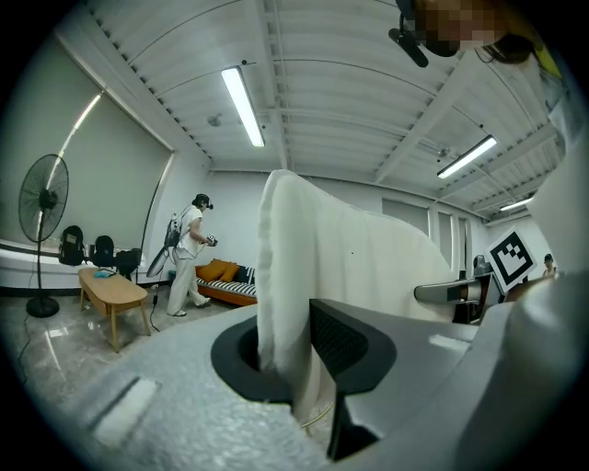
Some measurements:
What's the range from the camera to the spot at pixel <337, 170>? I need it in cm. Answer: Somewhere near 271.5 cm.
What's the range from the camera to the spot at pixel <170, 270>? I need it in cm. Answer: Somewhere near 214.7 cm.
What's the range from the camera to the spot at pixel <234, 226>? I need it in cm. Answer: Somewhere near 277.9 cm.
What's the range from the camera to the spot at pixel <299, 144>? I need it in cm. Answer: Somewhere near 220.2 cm.
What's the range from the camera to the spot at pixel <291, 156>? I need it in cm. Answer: Somewhere near 256.3 cm.
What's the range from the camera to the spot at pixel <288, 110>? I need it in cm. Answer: Somewhere near 139.8 cm.
